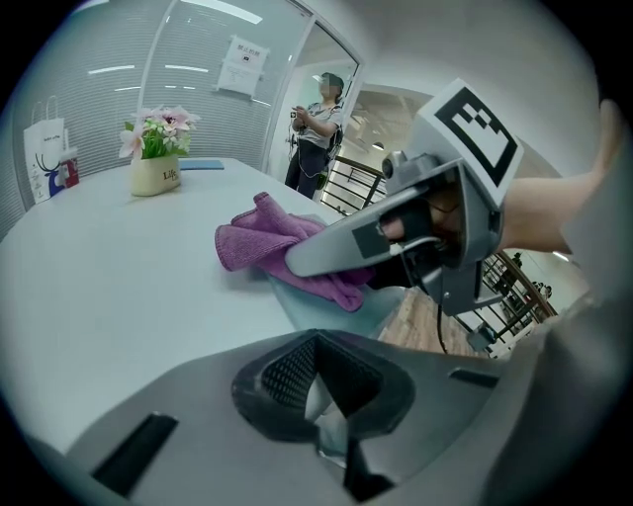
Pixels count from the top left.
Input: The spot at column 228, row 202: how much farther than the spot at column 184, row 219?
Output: 84 millimetres
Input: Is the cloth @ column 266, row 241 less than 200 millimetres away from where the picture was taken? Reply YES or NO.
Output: YES
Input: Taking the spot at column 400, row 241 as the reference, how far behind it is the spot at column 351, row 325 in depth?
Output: 23 millimetres
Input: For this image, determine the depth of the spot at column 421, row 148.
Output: 95 millimetres
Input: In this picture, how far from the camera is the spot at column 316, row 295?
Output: 142 millimetres
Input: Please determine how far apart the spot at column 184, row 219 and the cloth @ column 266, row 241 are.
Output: 173 millimetres
